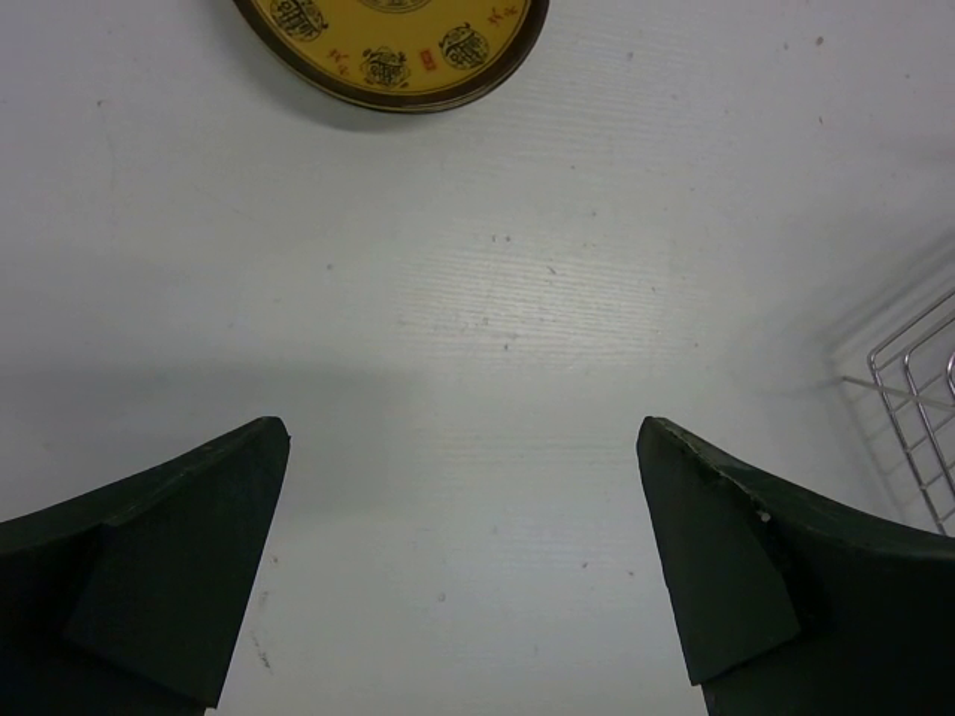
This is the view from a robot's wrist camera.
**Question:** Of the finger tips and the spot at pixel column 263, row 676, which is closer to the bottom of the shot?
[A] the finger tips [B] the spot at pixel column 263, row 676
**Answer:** [B]

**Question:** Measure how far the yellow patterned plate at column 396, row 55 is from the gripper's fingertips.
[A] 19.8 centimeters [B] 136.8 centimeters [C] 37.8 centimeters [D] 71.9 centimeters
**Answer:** [A]

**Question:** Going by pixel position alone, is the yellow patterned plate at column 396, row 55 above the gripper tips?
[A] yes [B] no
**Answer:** [A]

